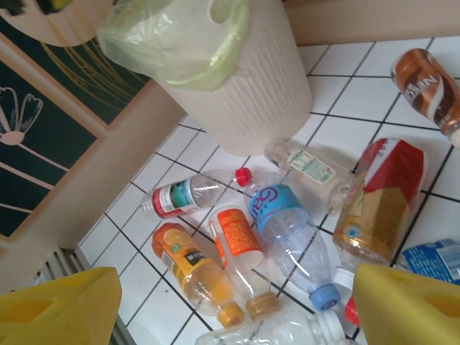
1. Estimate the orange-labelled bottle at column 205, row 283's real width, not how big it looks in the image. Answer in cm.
5.8cm
